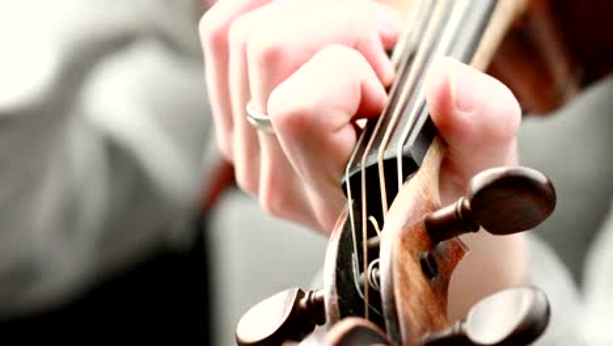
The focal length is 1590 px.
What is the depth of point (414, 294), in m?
0.44
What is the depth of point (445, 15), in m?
0.57
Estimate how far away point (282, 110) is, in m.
0.51
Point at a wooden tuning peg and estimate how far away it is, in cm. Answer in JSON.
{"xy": [497, 205], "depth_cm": 43.0}
